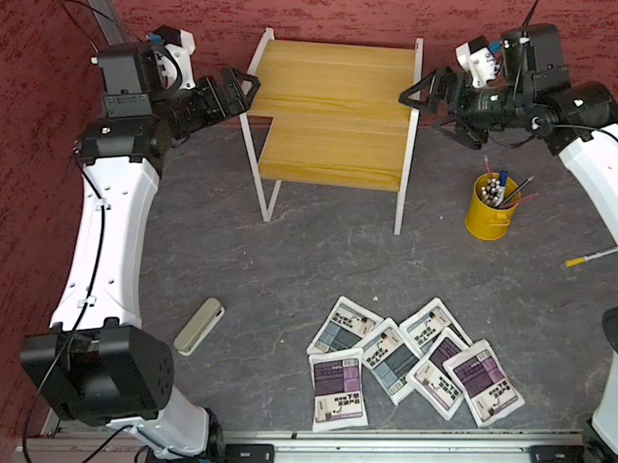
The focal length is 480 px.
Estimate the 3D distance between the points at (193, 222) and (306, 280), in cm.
29.6
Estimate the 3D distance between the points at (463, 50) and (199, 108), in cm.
38.7
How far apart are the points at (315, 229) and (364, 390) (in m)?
0.351
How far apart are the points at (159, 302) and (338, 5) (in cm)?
69.4
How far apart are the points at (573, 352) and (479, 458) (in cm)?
25.9
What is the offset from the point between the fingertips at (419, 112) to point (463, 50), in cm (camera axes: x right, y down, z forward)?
6.2, -8.8, -3.0
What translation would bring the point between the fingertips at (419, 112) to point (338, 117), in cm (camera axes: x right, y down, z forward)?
-12.8, 0.1, 5.5
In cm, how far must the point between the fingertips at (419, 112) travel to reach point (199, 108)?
32.1
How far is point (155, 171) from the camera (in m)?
0.544
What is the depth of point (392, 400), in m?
0.816
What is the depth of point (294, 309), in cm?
92.7
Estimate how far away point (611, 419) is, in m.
0.633
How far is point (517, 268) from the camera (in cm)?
98.9
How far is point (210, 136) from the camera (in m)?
1.214
